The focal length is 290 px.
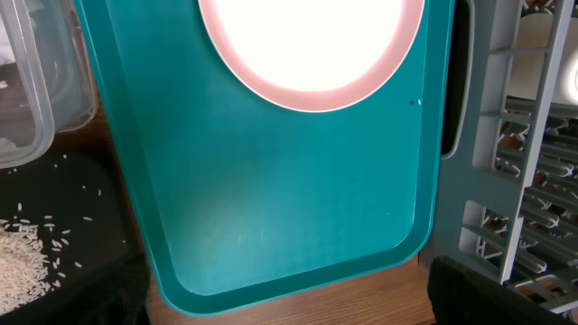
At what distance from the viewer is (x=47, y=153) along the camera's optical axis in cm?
22.7

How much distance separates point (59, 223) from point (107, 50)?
0.493ft

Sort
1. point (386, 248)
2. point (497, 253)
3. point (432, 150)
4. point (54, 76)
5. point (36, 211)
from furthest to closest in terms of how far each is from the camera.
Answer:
point (386, 248) > point (432, 150) > point (497, 253) > point (36, 211) > point (54, 76)

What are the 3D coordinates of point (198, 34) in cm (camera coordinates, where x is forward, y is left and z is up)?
(23.0, 7.2, 10.1)

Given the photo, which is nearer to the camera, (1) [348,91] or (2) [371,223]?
(1) [348,91]

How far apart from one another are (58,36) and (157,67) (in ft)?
0.21

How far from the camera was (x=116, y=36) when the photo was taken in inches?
8.49

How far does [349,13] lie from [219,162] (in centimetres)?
17.4

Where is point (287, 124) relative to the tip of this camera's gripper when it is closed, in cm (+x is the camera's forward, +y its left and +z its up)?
(17.7, 0.1, 7.0)

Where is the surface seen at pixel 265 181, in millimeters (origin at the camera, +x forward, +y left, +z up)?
(284, 24, -18)

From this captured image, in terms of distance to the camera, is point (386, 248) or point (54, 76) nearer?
point (54, 76)

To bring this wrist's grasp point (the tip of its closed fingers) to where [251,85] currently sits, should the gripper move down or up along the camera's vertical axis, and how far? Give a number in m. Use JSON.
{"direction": "up", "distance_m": 0.096}

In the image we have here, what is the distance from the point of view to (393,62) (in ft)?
0.86

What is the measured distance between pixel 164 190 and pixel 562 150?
391 millimetres

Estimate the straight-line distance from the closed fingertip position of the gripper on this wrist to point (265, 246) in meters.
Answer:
0.22

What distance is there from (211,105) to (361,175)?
0.17 metres

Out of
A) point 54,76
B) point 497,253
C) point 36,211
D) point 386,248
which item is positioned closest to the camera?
point 54,76

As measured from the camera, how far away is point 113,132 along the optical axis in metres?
0.22

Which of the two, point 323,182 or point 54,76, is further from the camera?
point 323,182

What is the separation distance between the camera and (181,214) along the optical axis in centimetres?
27.1

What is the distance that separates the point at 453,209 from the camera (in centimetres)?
30.9

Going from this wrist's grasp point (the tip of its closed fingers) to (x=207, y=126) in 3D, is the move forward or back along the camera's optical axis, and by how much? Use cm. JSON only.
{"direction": "forward", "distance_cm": 15.8}

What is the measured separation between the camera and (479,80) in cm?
25.8

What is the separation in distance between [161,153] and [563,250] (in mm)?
423

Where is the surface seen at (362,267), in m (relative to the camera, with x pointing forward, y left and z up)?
(0.341, -0.084, -0.122)

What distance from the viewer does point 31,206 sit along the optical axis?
0.23m

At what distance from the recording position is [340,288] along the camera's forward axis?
0.36 metres
